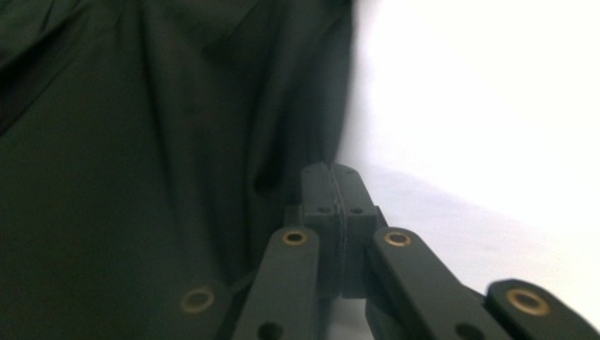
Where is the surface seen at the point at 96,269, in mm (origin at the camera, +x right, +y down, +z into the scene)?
(-91, 45, 137)

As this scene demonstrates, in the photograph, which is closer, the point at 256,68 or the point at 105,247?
the point at 105,247

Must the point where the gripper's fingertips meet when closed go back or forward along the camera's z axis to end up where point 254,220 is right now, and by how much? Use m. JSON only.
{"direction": "forward", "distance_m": 0.027}

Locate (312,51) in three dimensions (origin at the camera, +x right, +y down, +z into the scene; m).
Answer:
(0.006, -0.060, 0.158)

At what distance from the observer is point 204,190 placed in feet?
0.493

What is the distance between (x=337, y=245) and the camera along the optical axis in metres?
0.080

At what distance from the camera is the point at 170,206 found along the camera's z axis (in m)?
0.150

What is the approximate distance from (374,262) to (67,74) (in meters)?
0.207

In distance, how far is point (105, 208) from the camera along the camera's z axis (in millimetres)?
152

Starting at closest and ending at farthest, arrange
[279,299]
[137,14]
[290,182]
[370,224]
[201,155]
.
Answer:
[279,299] < [370,224] < [290,182] < [201,155] < [137,14]

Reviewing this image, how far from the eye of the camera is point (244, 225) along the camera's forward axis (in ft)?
0.467

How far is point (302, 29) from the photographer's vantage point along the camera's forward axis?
163 millimetres

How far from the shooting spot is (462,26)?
0.529ft

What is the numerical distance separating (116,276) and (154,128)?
3.07 inches

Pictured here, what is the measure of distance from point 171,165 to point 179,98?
0.122 feet

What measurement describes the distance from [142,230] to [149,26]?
4.90 inches

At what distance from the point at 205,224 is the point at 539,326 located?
0.413 feet

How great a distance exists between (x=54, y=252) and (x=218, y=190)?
0.266ft

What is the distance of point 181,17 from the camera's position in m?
0.188

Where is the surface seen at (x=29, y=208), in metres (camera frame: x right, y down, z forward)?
(-0.140, 0.020, 0.158)

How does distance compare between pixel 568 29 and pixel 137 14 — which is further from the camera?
pixel 137 14

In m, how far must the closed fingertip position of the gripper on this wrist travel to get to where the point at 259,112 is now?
0.062

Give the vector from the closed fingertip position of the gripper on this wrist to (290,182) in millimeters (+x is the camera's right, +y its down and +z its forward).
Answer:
(-13, -1, 25)

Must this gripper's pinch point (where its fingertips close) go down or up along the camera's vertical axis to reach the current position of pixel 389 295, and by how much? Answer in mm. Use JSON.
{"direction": "down", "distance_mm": 18}

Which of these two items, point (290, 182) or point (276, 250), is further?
point (290, 182)

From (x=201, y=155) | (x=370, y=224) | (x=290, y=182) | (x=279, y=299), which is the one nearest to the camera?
(x=279, y=299)

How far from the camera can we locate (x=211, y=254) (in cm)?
13.8
